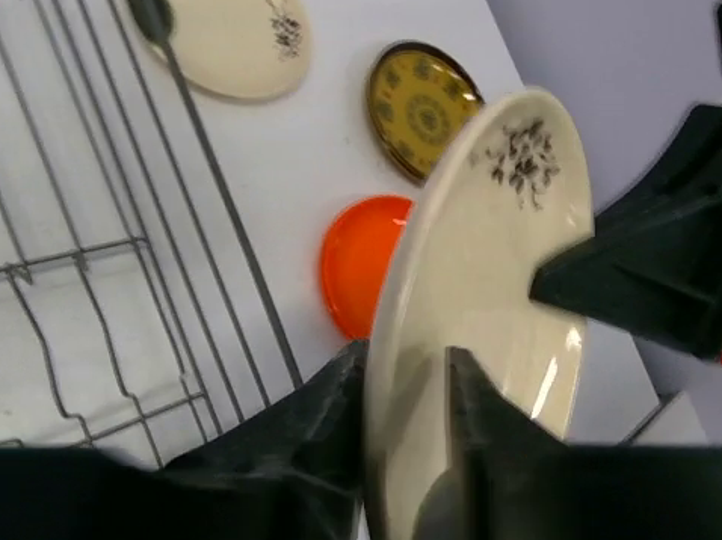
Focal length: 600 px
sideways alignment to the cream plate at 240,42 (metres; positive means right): -0.15
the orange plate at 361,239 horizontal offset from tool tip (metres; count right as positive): -0.05
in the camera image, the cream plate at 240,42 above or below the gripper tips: above
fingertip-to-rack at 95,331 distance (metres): 0.30
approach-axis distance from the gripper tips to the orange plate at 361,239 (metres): 0.27
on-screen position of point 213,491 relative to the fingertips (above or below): below
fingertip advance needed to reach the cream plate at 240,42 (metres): 0.38
